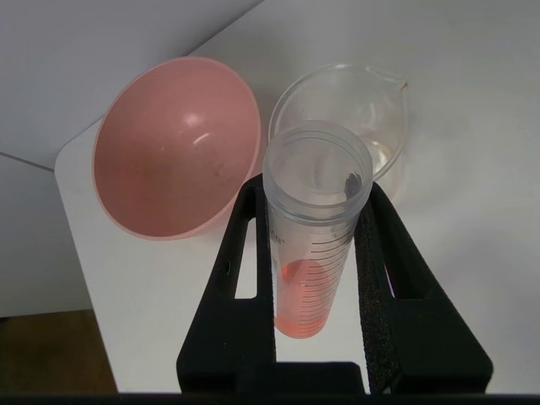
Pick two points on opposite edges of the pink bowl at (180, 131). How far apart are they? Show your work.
Actual size ≈ 14.9 cm
Edge pixels: (126, 230), (226, 66)
Size in pixels = √((226 − 126)² + (230 − 66)²) = 192 px
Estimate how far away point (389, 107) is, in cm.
21.8
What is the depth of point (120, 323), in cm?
35.6
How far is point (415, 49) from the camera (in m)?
0.316
